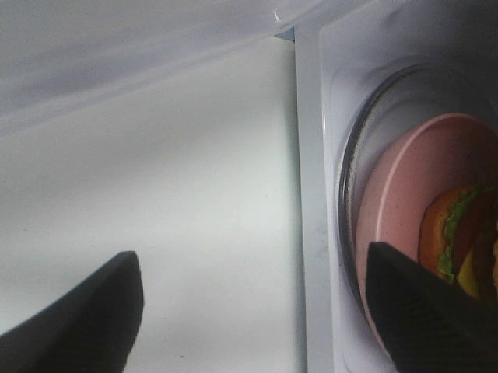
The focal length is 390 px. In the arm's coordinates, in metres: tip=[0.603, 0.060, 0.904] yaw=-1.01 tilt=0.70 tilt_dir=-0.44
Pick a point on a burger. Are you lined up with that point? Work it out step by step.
Burger: pixel (453, 233)
Where the gripper would land, going straight down: (107, 235)
Gap right in the image ~ 0.212 m
Gap up in the image ~ -0.006 m
Image right, in the arm's axes = (cos(yaw), sin(yaw)) = (cos(-1.01), sin(-1.01)) = (0.532, -0.847)
Image up, in the arm's axes = (-sin(yaw), cos(yaw)) = (0.847, 0.532)
Move = gap right * image right + gap up * image up = 0.212 * (0.532, -0.847) + (-0.006) * (0.847, 0.532) = (0.108, -0.183) m
Target = tip + move = (0.603, 0.060) + (0.108, -0.183) = (0.711, -0.123) m
Length of the move = sqrt(0.108**2 + (-0.183)**2) = 0.212 m
Lined up (within 0.02 m)? 0.212 >= 0.02, so no
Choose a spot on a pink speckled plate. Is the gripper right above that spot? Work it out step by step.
Pink speckled plate: pixel (393, 210)
Where the gripper would land, going straight down: (107, 235)
Gap right in the image ~ 0.188 m
Gap up in the image ~ 0.010 m
Image right, in the arm's axes = (cos(yaw), sin(yaw)) = (cos(-1.01), sin(-1.01)) = (0.532, -0.847)
Image up, in the arm's axes = (-sin(yaw), cos(yaw)) = (0.847, 0.532)
Move = gap right * image right + gap up * image up = 0.188 * (0.532, -0.847) + 0.010 * (0.847, 0.532) = (0.108, -0.154) m
Target = tip + move = (0.603, 0.060) + (0.108, -0.154) = (0.711, -0.094) m
Length of the move = sqrt(0.108**2 + (-0.154)**2) = 0.188 m
Lined up (within 0.02 m)? 0.188 >= 0.02, so no
